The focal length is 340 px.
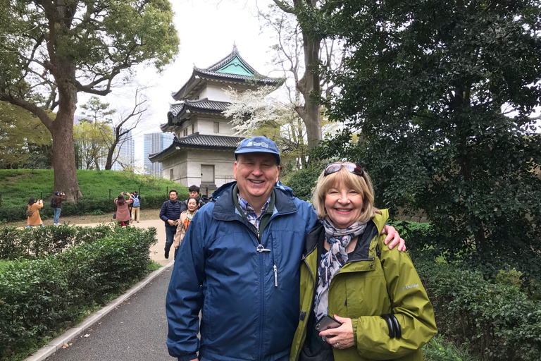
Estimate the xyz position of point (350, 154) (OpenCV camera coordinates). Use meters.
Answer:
(1.18, -0.39, 5.03)

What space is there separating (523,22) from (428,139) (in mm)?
1478

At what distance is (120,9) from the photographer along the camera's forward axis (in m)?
14.8

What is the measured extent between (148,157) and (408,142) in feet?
120

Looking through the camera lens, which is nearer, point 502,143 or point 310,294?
point 310,294

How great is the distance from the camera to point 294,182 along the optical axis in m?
10.7

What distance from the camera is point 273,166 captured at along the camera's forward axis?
2.07 metres

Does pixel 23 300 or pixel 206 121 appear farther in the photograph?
pixel 206 121

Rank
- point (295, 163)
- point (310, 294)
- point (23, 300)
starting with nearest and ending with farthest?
point (310, 294), point (23, 300), point (295, 163)

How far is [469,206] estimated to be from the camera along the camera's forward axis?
363 cm

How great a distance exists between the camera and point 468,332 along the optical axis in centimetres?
315

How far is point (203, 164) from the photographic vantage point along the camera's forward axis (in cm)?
2994

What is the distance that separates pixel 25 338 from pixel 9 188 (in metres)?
25.4

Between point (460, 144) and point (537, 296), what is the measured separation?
184 cm

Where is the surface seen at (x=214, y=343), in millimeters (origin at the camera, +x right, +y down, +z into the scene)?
(-306, 888, 1866)

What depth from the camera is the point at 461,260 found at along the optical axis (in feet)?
13.3

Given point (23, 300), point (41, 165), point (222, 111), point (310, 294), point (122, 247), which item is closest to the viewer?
point (310, 294)

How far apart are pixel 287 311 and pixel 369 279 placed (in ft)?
1.63

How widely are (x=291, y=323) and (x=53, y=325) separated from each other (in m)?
3.75

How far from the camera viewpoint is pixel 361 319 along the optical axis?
158 cm

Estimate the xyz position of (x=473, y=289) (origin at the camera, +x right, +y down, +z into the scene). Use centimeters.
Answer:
(185, 99, 311)

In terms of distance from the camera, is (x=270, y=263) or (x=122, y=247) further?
(x=122, y=247)

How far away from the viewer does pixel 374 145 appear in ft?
14.2
